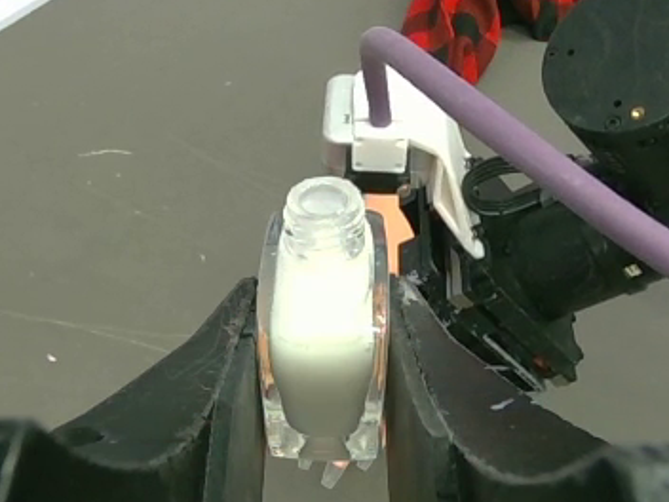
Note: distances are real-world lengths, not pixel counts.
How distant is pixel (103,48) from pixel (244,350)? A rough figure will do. 61cm
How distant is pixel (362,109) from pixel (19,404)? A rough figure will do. 29cm
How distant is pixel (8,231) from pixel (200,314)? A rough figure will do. 16cm
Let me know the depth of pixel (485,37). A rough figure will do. 61cm
